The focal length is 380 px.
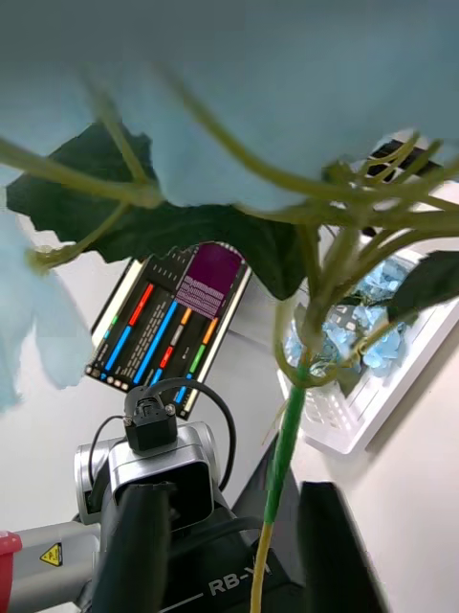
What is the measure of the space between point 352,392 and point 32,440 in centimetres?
207.3

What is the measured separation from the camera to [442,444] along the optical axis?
0.526 m

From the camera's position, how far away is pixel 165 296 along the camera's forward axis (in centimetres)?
205.0

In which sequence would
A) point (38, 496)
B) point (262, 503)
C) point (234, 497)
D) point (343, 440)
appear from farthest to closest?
point (234, 497) → point (262, 503) → point (38, 496) → point (343, 440)

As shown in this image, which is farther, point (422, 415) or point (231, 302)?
point (231, 302)

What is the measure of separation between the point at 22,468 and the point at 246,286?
1.670 meters

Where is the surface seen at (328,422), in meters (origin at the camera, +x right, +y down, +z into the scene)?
(0.205, 0.227, 0.741)

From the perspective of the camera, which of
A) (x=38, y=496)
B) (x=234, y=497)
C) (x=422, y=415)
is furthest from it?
(x=234, y=497)

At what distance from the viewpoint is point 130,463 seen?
0.537 feet

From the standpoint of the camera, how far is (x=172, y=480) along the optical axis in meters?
0.163

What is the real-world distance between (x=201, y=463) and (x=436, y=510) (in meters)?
0.475

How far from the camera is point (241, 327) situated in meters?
2.413

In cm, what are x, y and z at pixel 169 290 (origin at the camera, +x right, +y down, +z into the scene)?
(-30.0, -9.4, 205.8)

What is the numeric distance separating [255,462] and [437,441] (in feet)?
8.142

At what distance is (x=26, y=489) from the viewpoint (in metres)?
2.143

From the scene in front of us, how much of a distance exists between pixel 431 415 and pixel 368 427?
104mm

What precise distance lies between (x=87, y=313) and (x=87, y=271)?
257 mm

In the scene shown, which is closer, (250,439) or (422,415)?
(422,415)

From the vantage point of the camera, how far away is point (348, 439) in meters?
0.699

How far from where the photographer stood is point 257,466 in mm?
2826

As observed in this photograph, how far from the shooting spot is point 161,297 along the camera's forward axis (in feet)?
6.700

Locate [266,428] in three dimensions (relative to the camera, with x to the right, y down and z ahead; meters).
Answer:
(0.302, 0.875, 2.722)
